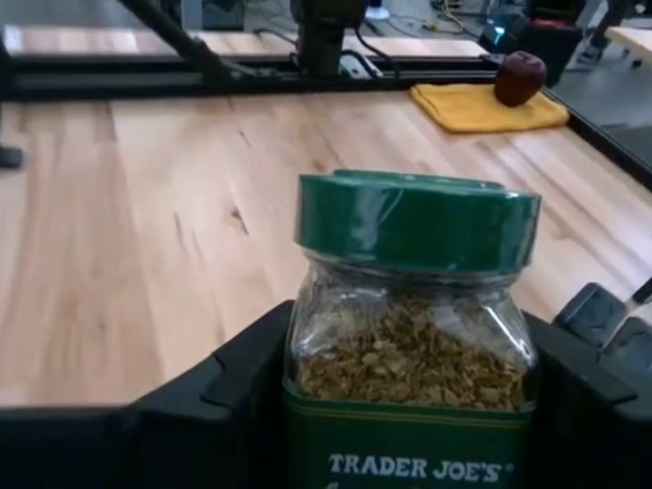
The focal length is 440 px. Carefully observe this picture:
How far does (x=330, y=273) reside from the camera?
7.6 centimetres

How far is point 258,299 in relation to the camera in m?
0.345

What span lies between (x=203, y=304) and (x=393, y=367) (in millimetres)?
285

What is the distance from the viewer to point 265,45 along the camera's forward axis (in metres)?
0.665

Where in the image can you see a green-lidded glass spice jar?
[413, 306]

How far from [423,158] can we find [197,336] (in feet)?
1.110

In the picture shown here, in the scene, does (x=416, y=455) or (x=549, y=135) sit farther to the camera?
(x=549, y=135)

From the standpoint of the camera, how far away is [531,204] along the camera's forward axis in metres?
0.068

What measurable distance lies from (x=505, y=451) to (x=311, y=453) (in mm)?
30

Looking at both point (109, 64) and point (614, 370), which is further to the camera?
point (109, 64)

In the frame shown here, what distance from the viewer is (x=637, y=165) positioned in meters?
0.579

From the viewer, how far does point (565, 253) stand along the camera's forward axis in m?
0.444

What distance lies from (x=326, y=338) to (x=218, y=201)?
363 mm

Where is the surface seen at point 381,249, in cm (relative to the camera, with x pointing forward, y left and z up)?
(6.7, -0.8, -0.1)

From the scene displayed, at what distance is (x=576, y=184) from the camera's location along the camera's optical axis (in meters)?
0.544

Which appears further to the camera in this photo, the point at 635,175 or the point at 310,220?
the point at 635,175

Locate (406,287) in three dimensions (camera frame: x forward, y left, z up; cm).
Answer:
(7.0, -1.3, -0.7)

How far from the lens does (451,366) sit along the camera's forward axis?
0.220 ft
